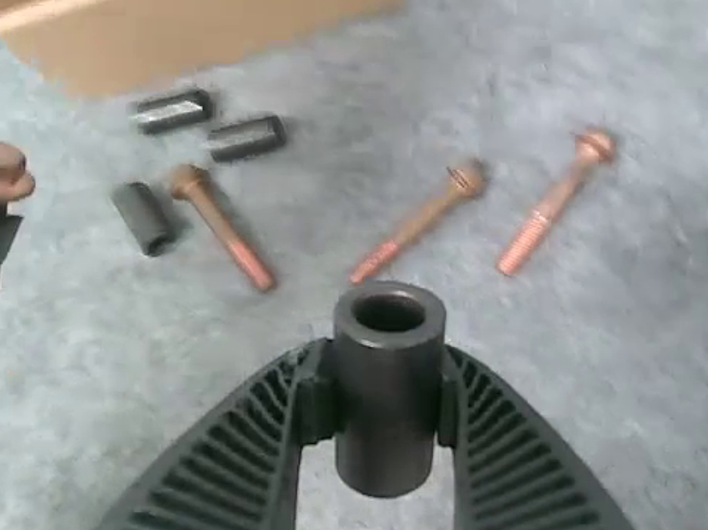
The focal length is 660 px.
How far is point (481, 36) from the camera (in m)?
0.33
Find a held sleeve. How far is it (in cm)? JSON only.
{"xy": [387, 380], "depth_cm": 11.4}
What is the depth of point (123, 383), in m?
0.31
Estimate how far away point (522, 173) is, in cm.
30.3
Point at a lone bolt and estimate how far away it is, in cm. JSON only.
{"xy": [222, 225], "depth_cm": 31.3}
